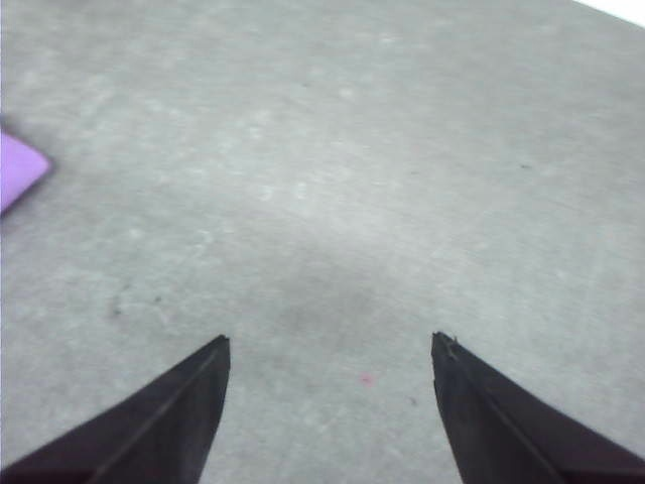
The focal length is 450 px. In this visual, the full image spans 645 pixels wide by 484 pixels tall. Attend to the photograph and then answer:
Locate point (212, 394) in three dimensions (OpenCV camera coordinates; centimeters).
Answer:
(-2.8, 3.6, 10.6)

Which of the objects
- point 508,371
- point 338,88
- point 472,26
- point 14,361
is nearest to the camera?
point 14,361

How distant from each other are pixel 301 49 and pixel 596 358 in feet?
1.256

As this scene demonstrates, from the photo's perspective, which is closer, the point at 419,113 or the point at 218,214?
the point at 218,214

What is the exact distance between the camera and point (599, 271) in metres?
0.406

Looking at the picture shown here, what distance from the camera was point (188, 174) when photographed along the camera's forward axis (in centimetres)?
37.1

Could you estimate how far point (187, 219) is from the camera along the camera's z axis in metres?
0.354

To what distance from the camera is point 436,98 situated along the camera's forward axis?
461mm

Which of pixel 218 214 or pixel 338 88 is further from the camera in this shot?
pixel 338 88

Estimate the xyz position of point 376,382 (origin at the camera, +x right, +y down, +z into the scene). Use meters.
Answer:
(0.032, 0.102, 0.328)

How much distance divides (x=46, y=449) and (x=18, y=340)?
0.274m

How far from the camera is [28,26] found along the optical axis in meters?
0.404

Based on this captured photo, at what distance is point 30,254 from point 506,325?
0.358 metres

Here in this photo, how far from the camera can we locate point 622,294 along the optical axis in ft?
1.312

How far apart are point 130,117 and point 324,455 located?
305mm

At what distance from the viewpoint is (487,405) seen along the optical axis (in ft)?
0.293

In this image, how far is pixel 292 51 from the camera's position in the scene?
0.450 m

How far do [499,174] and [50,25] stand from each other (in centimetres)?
43.1

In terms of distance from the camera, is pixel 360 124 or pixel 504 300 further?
pixel 360 124

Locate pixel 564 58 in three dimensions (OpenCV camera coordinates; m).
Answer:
(0.268, -0.208, 0.526)

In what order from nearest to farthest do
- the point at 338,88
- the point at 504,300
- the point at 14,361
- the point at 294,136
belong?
the point at 14,361 < the point at 504,300 < the point at 294,136 < the point at 338,88

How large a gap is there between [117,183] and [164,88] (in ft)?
0.336

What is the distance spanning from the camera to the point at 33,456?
0.232ft
